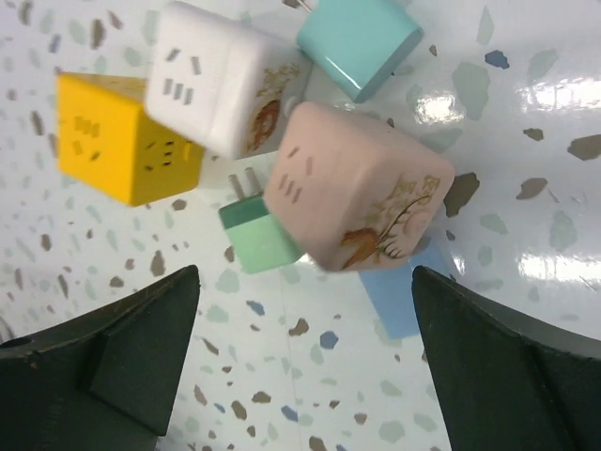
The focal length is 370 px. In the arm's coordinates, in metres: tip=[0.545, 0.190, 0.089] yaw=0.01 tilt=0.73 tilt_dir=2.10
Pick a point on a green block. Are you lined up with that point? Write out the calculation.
Green block: pixel (264, 246)
Where the gripper would land if lowered straight down: (359, 230)
Error right in the image ≈ -0.049 m
Error up in the image ≈ -0.009 m
Image right, in the arm's axes = (cos(yaw), sin(yaw)) = (cos(0.01), sin(0.01)) = (1.000, 0.010)
Image up, in the arm's axes = (-sin(yaw), cos(yaw)) = (-0.010, 1.000)
Move = error right * image right + error up * image up = -0.049 * (1.000, 0.010) + (-0.009) * (-0.010, 1.000) = (-0.049, -0.009) m
Goal = tip + move = (0.545, 0.190) + (-0.049, -0.009) = (0.496, 0.181) m
Distance to move = sqrt((-0.049)^2 + (-0.009)^2) = 0.050 m
Lined up (within 0.02 m)? 0.050 >= 0.02, so no
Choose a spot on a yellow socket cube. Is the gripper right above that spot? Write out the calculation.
Yellow socket cube: pixel (115, 149)
Where the gripper would land if lowered straight down: (359, 230)
Error right in the image ≈ -0.116 m
Error up in the image ≈ 0.048 m
Image right, in the arm's axes = (cos(yaw), sin(yaw)) = (cos(0.01), sin(0.01)) = (1.000, 0.010)
Image up, in the arm's axes = (-sin(yaw), cos(yaw)) = (-0.010, 1.000)
Move = error right * image right + error up * image up = -0.116 * (1.000, 0.010) + 0.048 * (-0.010, 1.000) = (-0.116, 0.047) m
Goal = tip + move = (0.545, 0.190) + (-0.116, 0.047) = (0.429, 0.237) m
Distance to move = sqrt((-0.116)^2 + 0.047^2) = 0.125 m
Lined up (within 0.02 m)? 0.125 >= 0.02, so no
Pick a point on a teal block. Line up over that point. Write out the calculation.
Teal block: pixel (358, 39)
Where the gripper would land if lowered straight down: (359, 230)
Error right in the image ≈ 0.006 m
Error up in the image ≈ 0.096 m
Image right, in the arm's axes = (cos(yaw), sin(yaw)) = (cos(0.01), sin(0.01)) = (1.000, 0.010)
Image up, in the arm's axes = (-sin(yaw), cos(yaw)) = (-0.010, 1.000)
Move = error right * image right + error up * image up = 0.006 * (1.000, 0.010) + 0.096 * (-0.010, 1.000) = (0.005, 0.096) m
Goal = tip + move = (0.545, 0.190) + (0.005, 0.096) = (0.550, 0.286) m
Distance to move = sqrt(0.005^2 + 0.096^2) = 0.096 m
Lined up before moving (within 0.02 m)? 0.096 >= 0.02, so no
